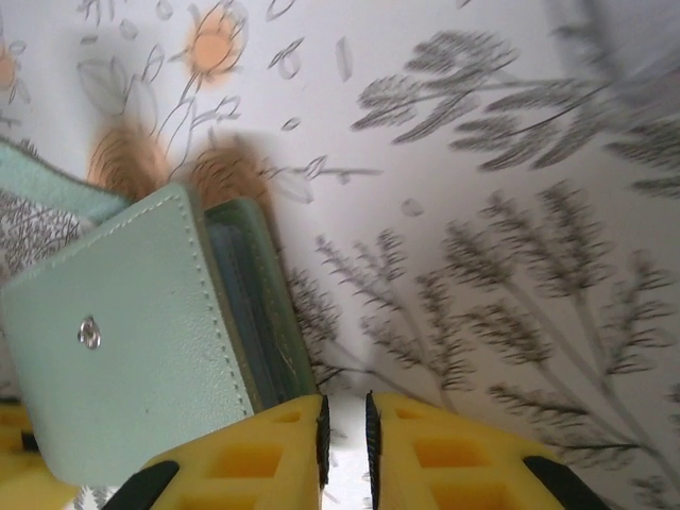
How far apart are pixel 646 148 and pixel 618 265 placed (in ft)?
0.07

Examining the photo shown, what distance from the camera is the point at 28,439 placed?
156 mm

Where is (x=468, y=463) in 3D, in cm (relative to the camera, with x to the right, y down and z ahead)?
(2.1, 3.6, 7.0)

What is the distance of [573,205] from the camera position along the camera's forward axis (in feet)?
0.24

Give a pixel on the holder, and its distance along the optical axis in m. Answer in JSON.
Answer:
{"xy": [117, 351], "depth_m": 0.108}

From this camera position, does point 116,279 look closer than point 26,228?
Yes

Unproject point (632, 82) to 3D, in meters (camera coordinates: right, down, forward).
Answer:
(0.048, -0.028, 0.068)

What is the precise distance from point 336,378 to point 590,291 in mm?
60

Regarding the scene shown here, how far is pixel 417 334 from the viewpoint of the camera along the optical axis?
0.09 metres

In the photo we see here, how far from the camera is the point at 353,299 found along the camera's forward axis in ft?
0.32

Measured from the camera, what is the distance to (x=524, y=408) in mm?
83

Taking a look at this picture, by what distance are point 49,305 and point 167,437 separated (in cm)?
5.5

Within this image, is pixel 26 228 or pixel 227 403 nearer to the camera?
pixel 227 403

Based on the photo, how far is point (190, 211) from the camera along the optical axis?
8.8 cm

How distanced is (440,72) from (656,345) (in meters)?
0.06

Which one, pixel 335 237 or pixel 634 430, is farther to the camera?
pixel 335 237

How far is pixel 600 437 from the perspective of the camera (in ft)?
0.25

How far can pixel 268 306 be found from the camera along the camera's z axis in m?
0.11
